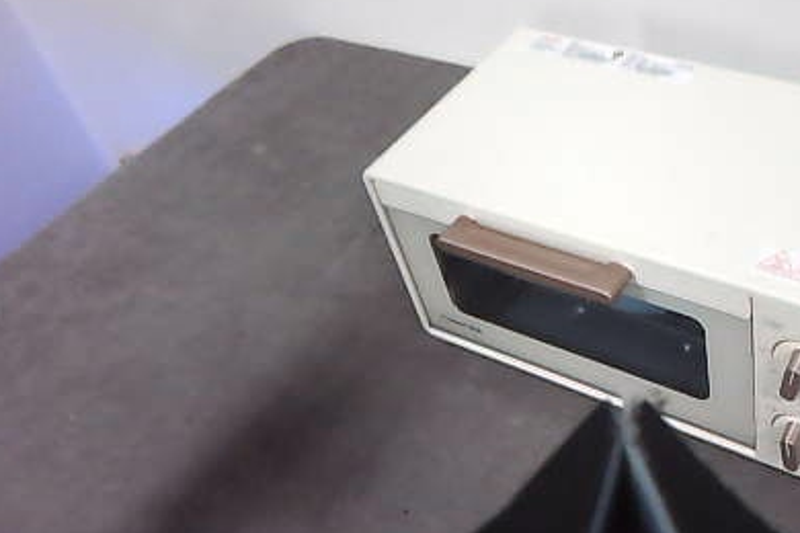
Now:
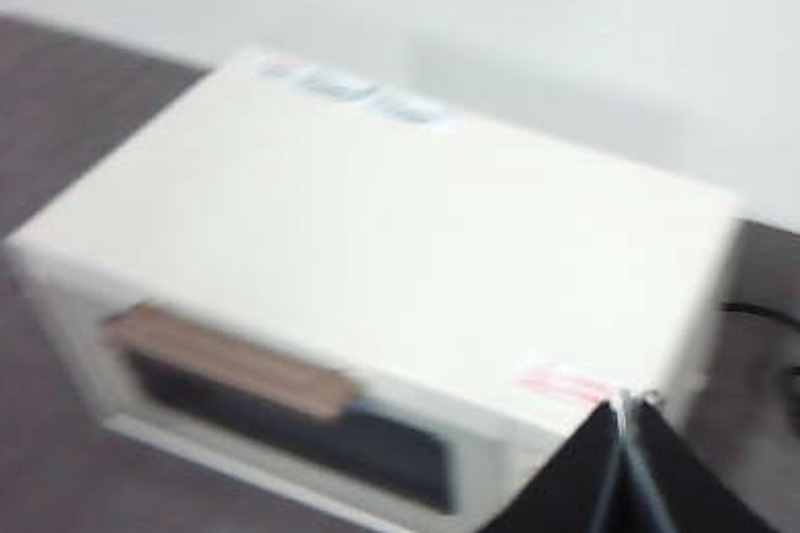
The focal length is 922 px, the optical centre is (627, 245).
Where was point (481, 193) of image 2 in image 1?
[721, 125]
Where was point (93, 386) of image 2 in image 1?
[416, 301]
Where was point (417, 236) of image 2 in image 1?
[670, 160]
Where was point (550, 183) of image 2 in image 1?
[781, 114]
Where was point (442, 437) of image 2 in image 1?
[696, 320]
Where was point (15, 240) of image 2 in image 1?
[369, 174]
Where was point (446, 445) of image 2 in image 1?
[699, 328]
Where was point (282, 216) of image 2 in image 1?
[561, 149]
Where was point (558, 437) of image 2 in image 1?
[797, 308]
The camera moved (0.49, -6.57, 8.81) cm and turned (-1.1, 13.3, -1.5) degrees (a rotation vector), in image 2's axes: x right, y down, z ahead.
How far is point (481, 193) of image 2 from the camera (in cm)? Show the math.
Match in image 1: (721, 125)
Lens distortion: small
With the camera's turn undone = (721, 125) rotated by (1.1, -13.3, 1.5) degrees = (509, 106)
Parallax in y = 106 - 193 = -87 px
Pixels from centre = 106 - 245 = -139 px
Depth = (focal length * move down - pixels from centre * move ahead) / parallax = (922 * (-6.57) - (-139) * 8.81) / (-87) = (-6057.54 - (-1224.59)) / (-87) = -4832.95 / (-87) = 55.6 cm
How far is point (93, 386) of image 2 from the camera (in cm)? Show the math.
Match in image 1: (416, 301)
Lens distortion: small
With the camera's turn undone = (416, 301) rotated by (1.1, -13.3, 1.5) degrees = (173, 278)
Parallax in y = 278 - 386 = -108 px
Pixels from centre = 278 - 245 = 33 px
Depth = (focal length * move down - pixels from centre * move ahead) / parallax = (922 * (-6.57) - 33 * 8.81) / (-108) = (-6057.54 - 290.73) / (-108) = -6348.27 / (-108) = 58.8 cm
